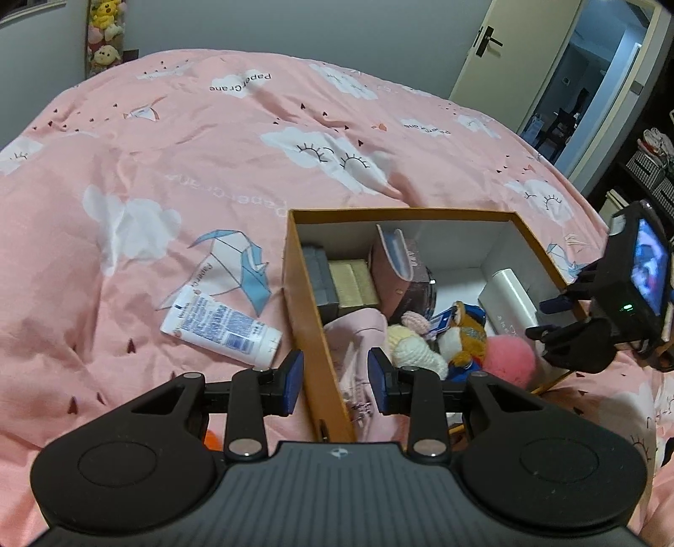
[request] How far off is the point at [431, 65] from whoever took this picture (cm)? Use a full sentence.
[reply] Seen from the camera, the point at [431, 65] lies at a depth of 180.7cm.
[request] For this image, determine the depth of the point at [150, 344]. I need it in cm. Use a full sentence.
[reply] The point at [150, 344] appears at a camera distance of 26.7cm.
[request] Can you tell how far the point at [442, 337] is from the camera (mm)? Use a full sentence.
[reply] Along the camera's viewing axis, the point at [442, 337] is 297mm out.
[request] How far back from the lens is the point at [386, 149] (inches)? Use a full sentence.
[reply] The point at [386, 149] is at a depth of 21.0in.
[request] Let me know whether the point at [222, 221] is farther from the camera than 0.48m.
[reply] no
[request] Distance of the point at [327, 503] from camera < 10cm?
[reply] yes
